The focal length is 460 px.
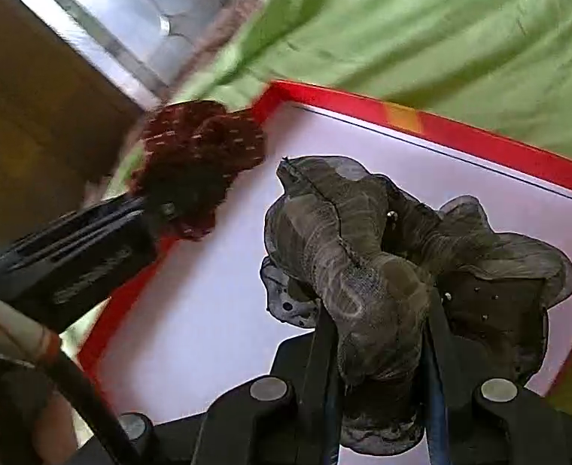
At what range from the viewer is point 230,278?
0.986 ft

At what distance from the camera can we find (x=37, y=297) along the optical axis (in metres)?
0.129

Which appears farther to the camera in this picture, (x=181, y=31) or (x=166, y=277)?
(x=181, y=31)

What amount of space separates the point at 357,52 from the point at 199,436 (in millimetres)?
332

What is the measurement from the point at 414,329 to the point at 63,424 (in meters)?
0.155

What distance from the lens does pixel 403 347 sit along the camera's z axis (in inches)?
3.64

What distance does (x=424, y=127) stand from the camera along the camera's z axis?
0.793 ft

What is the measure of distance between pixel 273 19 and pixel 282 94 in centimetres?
13.5

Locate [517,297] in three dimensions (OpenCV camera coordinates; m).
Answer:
(0.063, 0.019, 0.115)

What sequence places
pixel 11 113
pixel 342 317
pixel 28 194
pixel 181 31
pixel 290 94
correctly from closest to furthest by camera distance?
1. pixel 342 317
2. pixel 290 94
3. pixel 11 113
4. pixel 28 194
5. pixel 181 31

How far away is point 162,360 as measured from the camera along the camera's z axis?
299 millimetres

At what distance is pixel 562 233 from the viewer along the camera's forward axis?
0.593ft

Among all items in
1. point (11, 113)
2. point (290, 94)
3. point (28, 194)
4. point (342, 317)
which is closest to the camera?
point (342, 317)

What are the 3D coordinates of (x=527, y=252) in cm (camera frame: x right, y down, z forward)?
(6.8, 0.7, 11.9)

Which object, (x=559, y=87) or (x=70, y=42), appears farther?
(x=70, y=42)

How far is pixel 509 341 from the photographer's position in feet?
0.378

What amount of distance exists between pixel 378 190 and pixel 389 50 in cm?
24.0

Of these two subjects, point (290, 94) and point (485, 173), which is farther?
point (290, 94)

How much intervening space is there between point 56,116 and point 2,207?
0.212m

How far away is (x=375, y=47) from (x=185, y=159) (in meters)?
0.199

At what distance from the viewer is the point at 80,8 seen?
2.517 ft

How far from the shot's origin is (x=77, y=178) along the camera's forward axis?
878 millimetres

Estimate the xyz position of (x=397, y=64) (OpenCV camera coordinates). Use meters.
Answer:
(0.079, -0.122, 0.311)
